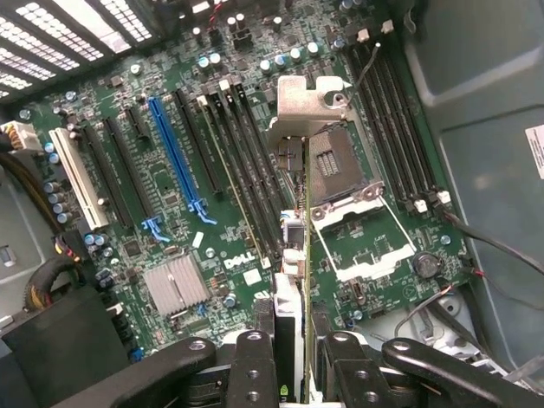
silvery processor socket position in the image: (334, 161)
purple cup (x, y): can't see any purple cup
